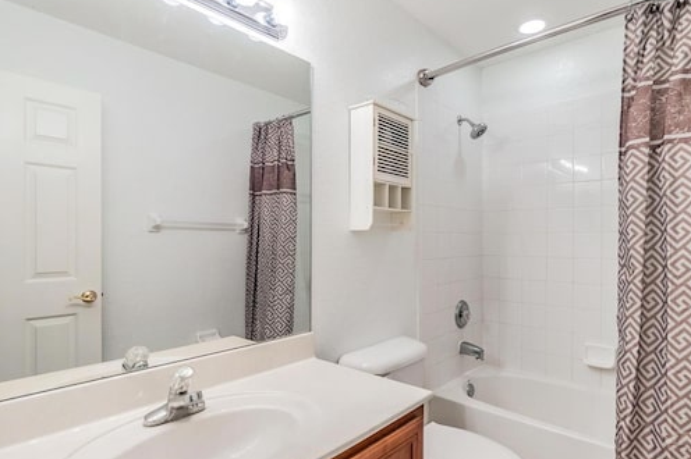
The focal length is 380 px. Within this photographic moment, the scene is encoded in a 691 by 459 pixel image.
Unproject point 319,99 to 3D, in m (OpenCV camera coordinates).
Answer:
(-0.09, -0.49, 1.50)

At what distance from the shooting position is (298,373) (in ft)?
4.06

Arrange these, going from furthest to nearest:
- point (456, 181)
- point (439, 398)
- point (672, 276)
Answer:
point (456, 181) → point (439, 398) → point (672, 276)

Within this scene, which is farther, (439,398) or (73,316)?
(439,398)

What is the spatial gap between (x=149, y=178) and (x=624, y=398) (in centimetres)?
173

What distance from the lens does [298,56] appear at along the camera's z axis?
1.43 m

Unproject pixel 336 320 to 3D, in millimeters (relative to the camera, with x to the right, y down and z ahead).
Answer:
(-29, 371, 1512)

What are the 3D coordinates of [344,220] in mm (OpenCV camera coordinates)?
(6, -33, 1568)

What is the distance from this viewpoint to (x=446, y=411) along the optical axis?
1.89 m

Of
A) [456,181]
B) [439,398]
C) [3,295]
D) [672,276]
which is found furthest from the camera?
[456,181]

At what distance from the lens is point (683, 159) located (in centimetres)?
119

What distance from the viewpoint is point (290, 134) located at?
55.6 inches

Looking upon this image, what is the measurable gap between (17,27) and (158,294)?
673mm

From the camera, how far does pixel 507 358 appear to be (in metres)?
2.32

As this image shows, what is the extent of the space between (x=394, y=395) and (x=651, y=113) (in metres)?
1.34

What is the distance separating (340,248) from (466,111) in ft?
4.60

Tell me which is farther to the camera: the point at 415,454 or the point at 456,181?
the point at 456,181

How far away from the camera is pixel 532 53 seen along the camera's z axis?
2320 millimetres

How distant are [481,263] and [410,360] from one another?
116 cm

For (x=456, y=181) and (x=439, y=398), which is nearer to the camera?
(x=439, y=398)

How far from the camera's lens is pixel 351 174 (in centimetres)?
158

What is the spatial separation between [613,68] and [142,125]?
2292 mm

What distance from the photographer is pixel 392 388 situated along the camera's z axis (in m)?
1.08
